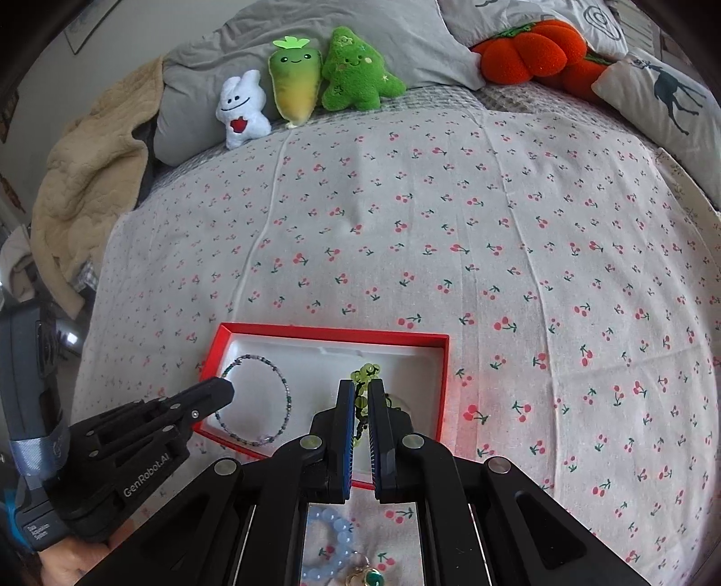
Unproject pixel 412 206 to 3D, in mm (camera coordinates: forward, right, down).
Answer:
(284, 55, -121)

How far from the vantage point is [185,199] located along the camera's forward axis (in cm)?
39.2

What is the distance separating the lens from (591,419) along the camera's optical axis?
146mm

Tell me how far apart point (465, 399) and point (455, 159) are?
27.3cm

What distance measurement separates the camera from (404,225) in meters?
0.276

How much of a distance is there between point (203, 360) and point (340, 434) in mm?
234

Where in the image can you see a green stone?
[371, 577]

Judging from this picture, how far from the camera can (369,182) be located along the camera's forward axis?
300mm

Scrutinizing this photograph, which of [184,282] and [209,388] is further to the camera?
[184,282]

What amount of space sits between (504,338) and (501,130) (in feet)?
1.021

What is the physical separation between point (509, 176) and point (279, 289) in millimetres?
295

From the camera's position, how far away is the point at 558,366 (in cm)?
17.4

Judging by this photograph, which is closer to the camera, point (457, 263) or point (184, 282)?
point (457, 263)

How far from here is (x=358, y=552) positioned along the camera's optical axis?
148mm

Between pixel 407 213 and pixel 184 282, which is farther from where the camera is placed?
pixel 184 282

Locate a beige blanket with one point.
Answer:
(90, 189)

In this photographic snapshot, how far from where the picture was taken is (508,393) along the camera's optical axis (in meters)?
0.178

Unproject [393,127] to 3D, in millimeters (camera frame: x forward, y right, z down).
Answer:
(318, 43, -262)

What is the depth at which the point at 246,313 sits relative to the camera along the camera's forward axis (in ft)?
0.892
